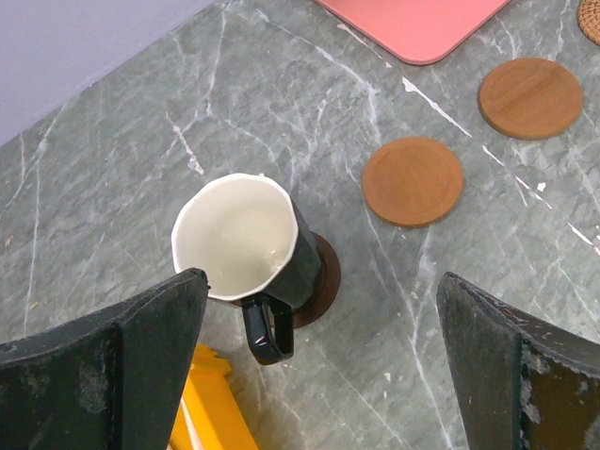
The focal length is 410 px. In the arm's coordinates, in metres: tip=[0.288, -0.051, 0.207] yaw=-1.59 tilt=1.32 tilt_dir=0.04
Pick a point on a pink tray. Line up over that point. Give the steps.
Pink tray: pixel (418, 28)
Going straight down, the gripper lands at: (380, 350)
Gap right in the image ≈ 0.054 m
Gap up in the image ≈ 0.331 m
Image right, in the arm's axes = (cos(yaw), sin(yaw)) = (cos(-1.59), sin(-1.59)) = (-0.019, -1.000)
Image up, in the arm's axes = (-sin(yaw), cos(yaw)) = (1.000, -0.019)
Move = gap right × image right + gap up × image up = 0.054 × (-0.019, -1.000) + 0.331 × (1.000, -0.019) = (0.330, -0.060) m
New position = tip + move = (0.288, -0.051) + (0.330, -0.060) = (0.618, -0.111) m
Length of the move = √(0.330² + (-0.060)²) = 0.335 m
Already lined up (within 0.02 m)? 0.335 ≥ 0.02, so no
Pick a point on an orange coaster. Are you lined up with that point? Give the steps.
Orange coaster: pixel (413, 169)
Going straight down, the gripper lands at: (380, 350)
Gap right in the image ≈ 0.036 m
Gap up in the image ≈ 0.157 m
Image right, in the arm's axes = (cos(yaw), sin(yaw)) = (cos(-1.59), sin(-1.59)) = (-0.019, -1.000)
Image up, in the arm's axes = (-sin(yaw), cos(yaw)) = (1.000, -0.019)
Move = gap right × image right + gap up × image up = 0.036 × (-0.019, -1.000) + 0.157 × (1.000, -0.019) = (0.156, -0.039) m
New position = tip + move = (0.288, -0.051) + (0.156, -0.039) = (0.444, -0.090) m
Length of the move = √(0.156² + (-0.039)²) = 0.161 m
Lined up (within 0.02 m)? 0.161 ≥ 0.02, so no
